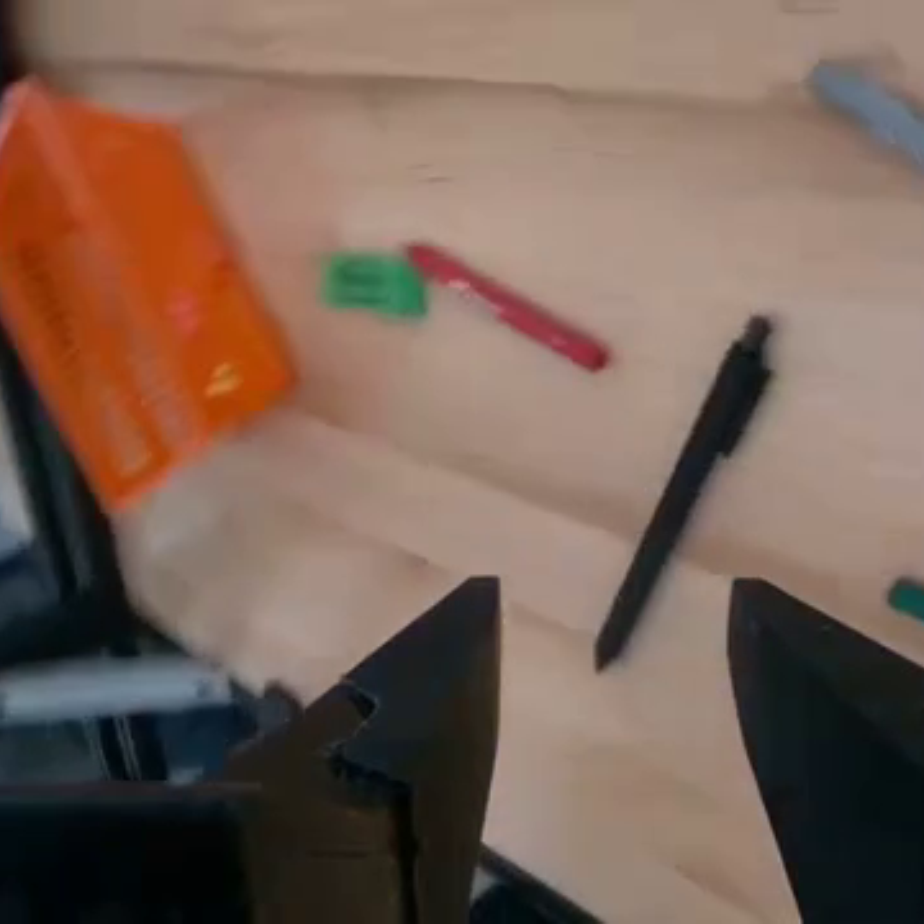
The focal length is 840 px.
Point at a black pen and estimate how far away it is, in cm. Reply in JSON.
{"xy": [743, 373], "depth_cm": 22.9}
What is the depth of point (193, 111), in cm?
34.2
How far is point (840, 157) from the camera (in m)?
0.200
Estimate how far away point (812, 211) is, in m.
0.209
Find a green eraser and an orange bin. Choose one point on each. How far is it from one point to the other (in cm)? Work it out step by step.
Green eraser: at (373, 281), depth ≈ 30.5 cm
Orange bin: at (160, 322), depth ≈ 32.5 cm
Offset across the image ≈ 8.8 cm
Depth offset = 32.5 − 30.5 = 2.0 cm
Straight-line distance = √(offset across the image² + depth offset²) = √(8.8² + 2.0²) = 9.0 cm
